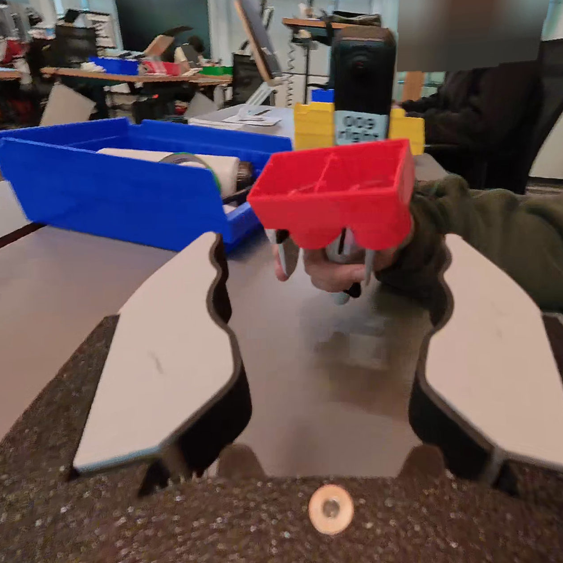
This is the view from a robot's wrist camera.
Depth estimate for the blue bin located at (114, 178), please. No need to be exact. Close to 39 centimeters.
Report the depth value at the grey table located at (22, 321). No need to be exact. About 32 centimeters from the camera.
Any idea how far the grey table located at (22, 321) is from the blue bin located at (114, 178)? No need to be exact. About 16 centimeters.
Along the viewing direction, how far away is the spot at (511, 535)? No need to be exact. It's roughly 4 centimeters from the lens.
